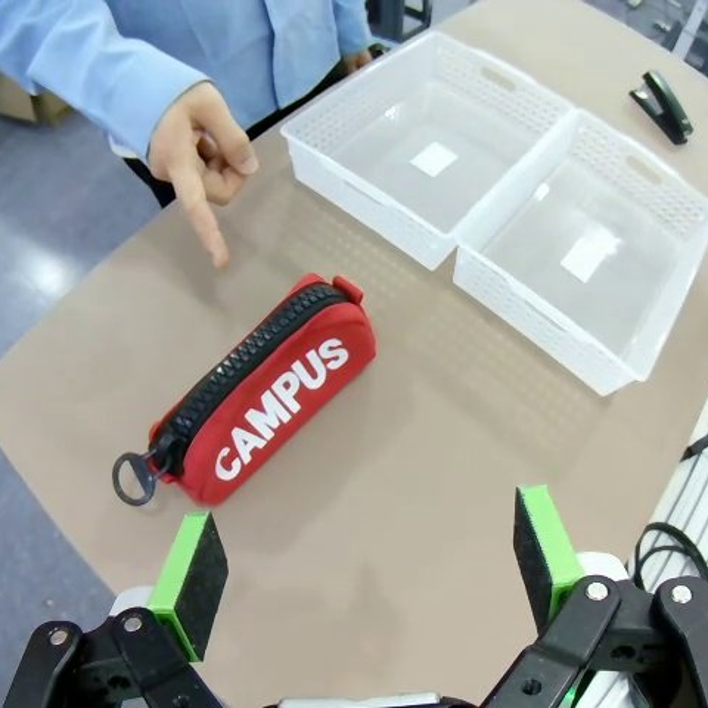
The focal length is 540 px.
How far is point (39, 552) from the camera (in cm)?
127.1
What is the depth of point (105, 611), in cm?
121.7
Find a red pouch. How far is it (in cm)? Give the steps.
Pixel: (313, 345)
Edge pixels: (171, 482), (362, 295)
Size in the image = sqrt((362 - 171)^2 + (482 - 295)^2) = 267 px
Physical size ≈ 21.4 cm
Depth = focal length * physical size / size in the image = 540 * 21.4 / 267 = 43.3 cm
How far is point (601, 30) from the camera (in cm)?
75.9
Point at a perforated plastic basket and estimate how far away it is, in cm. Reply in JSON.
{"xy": [410, 143], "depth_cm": 60.7}
